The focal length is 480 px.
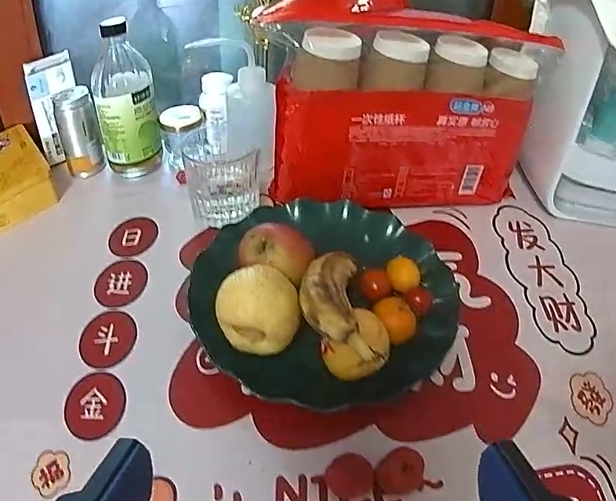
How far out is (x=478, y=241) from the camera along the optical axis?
1.679ft

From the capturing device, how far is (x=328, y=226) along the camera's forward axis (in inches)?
19.36

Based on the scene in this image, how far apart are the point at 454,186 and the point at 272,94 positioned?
229 mm

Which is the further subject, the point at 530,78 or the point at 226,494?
the point at 530,78

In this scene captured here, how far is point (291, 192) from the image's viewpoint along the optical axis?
50.9 centimetres

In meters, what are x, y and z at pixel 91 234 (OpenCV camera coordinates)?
(-0.237, -0.023, 0.494)

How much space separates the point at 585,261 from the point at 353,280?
293mm

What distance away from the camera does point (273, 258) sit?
394 millimetres

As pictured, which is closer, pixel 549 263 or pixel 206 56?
pixel 549 263

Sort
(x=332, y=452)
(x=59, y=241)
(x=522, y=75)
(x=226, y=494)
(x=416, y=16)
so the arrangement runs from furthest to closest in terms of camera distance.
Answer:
1. (x=59, y=241)
2. (x=522, y=75)
3. (x=416, y=16)
4. (x=332, y=452)
5. (x=226, y=494)

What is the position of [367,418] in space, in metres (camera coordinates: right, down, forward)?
(0.046, 0.128, 0.354)

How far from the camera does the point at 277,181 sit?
20.36 inches

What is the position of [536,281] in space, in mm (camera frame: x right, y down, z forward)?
(243, 27, 472)

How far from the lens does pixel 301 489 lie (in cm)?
31.0

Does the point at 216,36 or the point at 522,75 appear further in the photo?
the point at 216,36

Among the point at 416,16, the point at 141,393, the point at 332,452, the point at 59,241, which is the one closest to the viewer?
the point at 332,452

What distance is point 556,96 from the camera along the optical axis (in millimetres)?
487

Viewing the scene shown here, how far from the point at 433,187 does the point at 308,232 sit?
152mm

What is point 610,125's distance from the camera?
47.9cm

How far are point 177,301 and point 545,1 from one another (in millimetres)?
541

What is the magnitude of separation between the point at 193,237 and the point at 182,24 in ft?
0.95

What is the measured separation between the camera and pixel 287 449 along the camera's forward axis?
0.33 meters

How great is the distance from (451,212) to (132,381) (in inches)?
15.36
